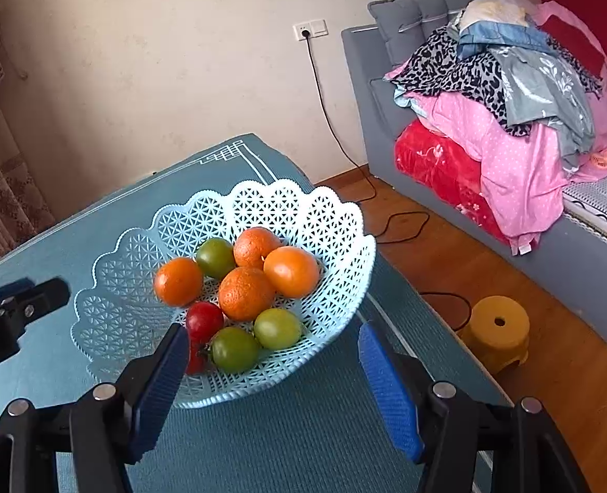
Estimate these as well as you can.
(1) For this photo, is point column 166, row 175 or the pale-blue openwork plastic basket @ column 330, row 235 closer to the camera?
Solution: pale-blue openwork plastic basket @ column 330, row 235
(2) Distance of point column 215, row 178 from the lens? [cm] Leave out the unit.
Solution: 44.7
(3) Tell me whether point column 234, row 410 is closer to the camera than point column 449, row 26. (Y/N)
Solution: Y
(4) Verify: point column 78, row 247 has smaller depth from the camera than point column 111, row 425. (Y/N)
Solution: N
